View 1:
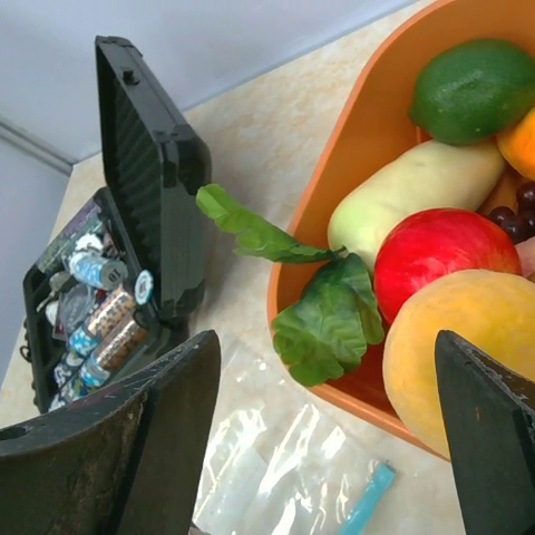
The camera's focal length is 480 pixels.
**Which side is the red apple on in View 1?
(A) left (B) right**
B

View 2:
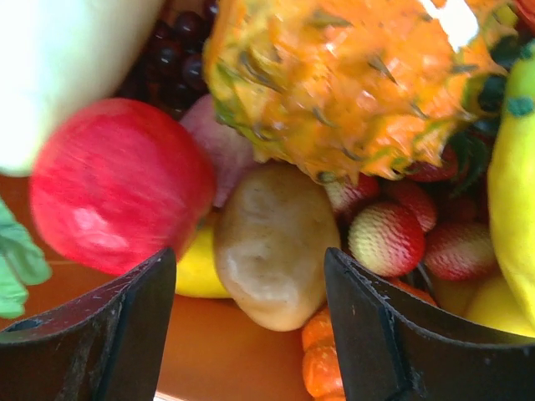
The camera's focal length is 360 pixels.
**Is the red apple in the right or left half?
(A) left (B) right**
A

